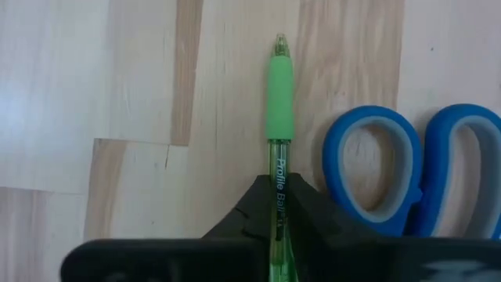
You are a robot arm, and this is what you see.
estimated depth of the green pen @ 279,117 (centimeters) ... 8.8
sideways and up-down fingertip shift to the blue-handled scissors @ 407,169 (centimeters) ... right: 4.2; up: 1.7
the blue-handled scissors @ 407,169 distance from viewpoint (centimeters) ... 8.5
